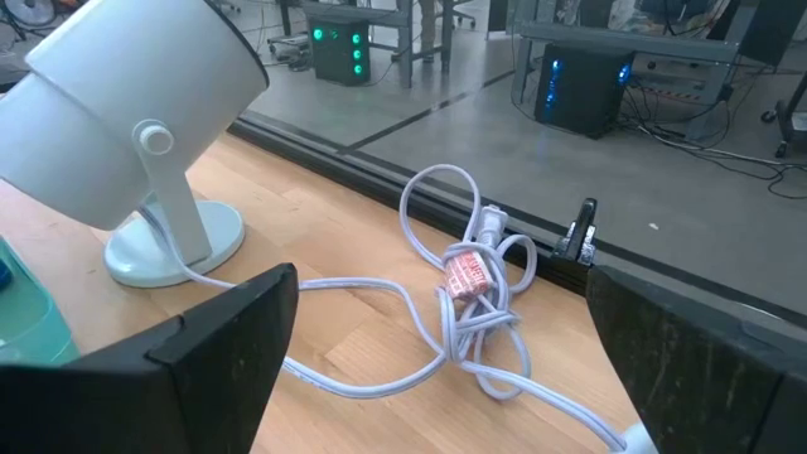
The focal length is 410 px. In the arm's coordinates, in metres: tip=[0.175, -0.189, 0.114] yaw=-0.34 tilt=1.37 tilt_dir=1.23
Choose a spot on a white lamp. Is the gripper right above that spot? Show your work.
White lamp: at (146, 76)
Where the gripper would land: below the picture
Error right in the picture ≈ -0.161 m
Error up in the picture ≈ 0.168 m
Picture right, in the arm's axes = (cos(yaw), sin(yaw)) = (cos(-0.34), sin(-0.34)) = (0.943, -0.333)
Picture up, in the arm's axes = (-sin(yaw), cos(yaw)) = (0.333, 0.943)
Move = error right × picture right + error up × picture up = -0.161 × (0.943, -0.333) + 0.168 × (0.333, 0.943) = (-0.096, 0.212) m
Goal = tip + move = (0.175, -0.189) + (-0.096, 0.212) = (0.079, 0.023) m
Distance to move = √((-0.096)² + 0.212²) = 0.233 m
Lined up (within 0.02 m)? 0.233 ≥ 0.02, so no
